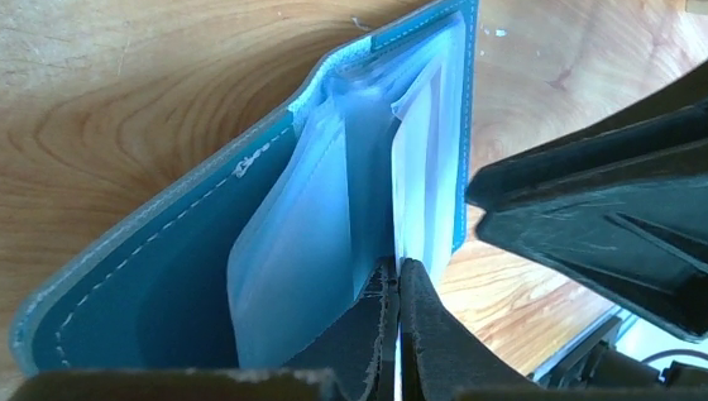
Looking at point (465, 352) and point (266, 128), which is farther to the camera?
point (266, 128)

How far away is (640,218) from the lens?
14.8 centimetres

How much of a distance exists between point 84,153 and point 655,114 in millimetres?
147

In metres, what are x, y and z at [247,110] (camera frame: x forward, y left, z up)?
(0.127, 0.024, 0.020)

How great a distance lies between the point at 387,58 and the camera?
136mm

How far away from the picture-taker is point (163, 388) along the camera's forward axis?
0.109 feet

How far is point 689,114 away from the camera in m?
0.15

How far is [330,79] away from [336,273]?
0.150 ft

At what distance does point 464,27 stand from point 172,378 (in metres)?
0.15

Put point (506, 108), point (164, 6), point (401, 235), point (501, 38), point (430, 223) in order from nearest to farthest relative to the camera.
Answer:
point (164, 6)
point (401, 235)
point (430, 223)
point (501, 38)
point (506, 108)

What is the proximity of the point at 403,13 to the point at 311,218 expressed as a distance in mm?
72

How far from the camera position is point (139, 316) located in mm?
107

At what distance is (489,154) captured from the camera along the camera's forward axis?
0.23m

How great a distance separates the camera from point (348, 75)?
0.419ft

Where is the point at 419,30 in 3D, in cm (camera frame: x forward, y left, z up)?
(15.1, -1.8, 4.7)

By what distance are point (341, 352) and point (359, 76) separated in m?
0.07

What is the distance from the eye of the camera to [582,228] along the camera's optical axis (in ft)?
0.49

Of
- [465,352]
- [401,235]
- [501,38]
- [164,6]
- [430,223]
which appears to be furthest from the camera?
[501,38]

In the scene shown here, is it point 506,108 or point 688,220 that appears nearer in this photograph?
point 688,220

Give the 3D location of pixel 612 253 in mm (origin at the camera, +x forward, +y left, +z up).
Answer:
(157, -77, -16)

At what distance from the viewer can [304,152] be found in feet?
0.38

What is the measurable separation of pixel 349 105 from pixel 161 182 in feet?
0.14
